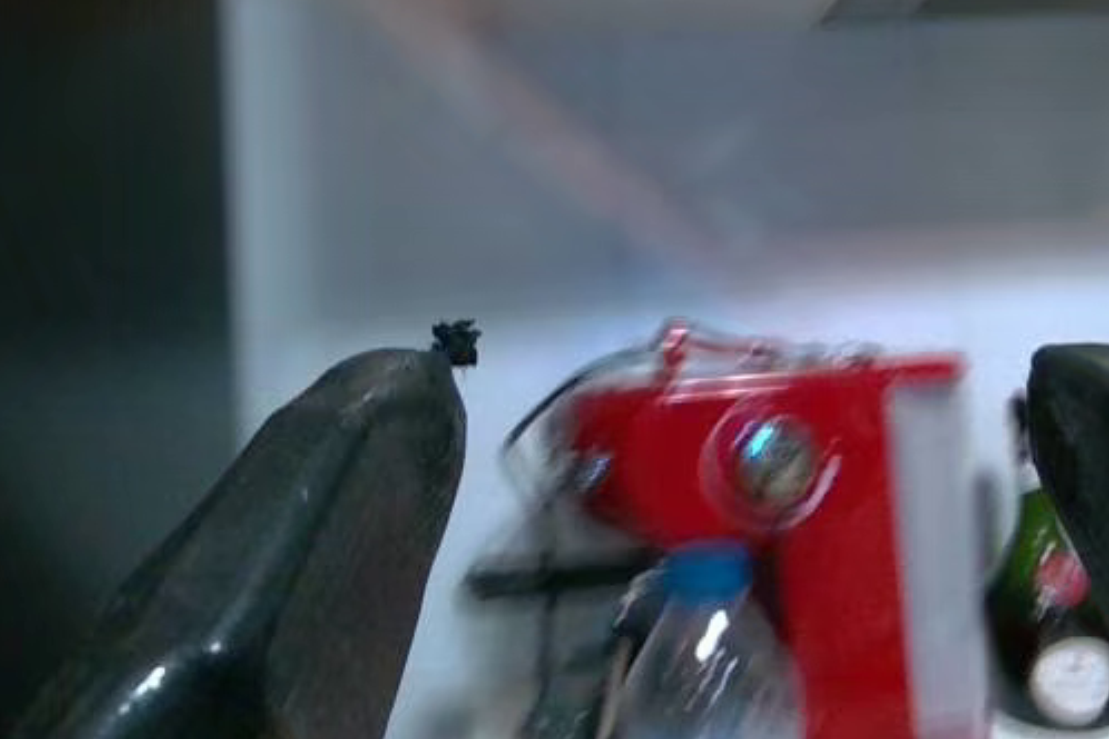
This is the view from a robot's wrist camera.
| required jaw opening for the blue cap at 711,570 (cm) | 2.1 |
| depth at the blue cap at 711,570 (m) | 0.324 |
